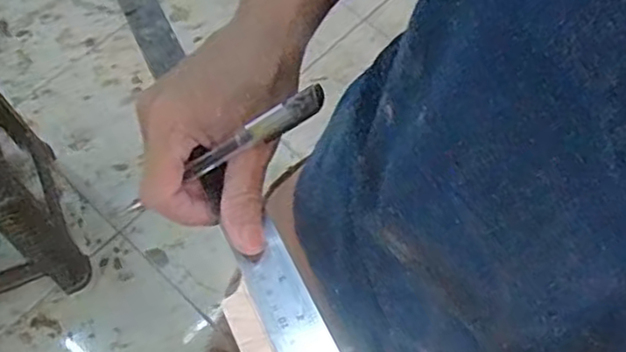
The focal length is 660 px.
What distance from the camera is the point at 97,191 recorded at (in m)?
1.386

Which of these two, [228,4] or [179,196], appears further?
[228,4]

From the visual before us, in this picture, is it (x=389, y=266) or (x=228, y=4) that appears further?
(x=228, y=4)

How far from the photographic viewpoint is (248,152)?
0.361 metres

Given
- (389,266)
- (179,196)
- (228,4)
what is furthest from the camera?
(228,4)

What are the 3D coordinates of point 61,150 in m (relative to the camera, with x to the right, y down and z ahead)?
(-0.548, -0.056, 1.403)

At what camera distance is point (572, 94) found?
0.297 m

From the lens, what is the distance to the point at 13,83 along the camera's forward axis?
4.739 feet

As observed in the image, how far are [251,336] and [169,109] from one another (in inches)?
5.07

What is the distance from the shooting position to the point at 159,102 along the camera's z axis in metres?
0.356

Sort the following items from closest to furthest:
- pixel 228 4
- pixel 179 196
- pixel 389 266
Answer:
1. pixel 179 196
2. pixel 389 266
3. pixel 228 4

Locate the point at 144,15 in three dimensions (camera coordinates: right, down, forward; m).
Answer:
(-0.129, -0.122, 0.502)

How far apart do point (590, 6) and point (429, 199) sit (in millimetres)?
124

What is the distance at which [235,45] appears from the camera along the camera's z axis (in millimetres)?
372

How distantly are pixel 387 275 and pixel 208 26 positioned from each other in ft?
4.085

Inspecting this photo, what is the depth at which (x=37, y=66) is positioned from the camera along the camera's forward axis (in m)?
1.468

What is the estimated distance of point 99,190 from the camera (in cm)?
138.7

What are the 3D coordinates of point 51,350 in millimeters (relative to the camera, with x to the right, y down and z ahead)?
(-505, 336, 1223)

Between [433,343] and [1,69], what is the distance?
133.4 cm

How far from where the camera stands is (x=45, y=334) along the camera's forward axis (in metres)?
1.232

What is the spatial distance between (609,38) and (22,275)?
1.119 m

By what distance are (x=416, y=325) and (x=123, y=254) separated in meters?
1.006
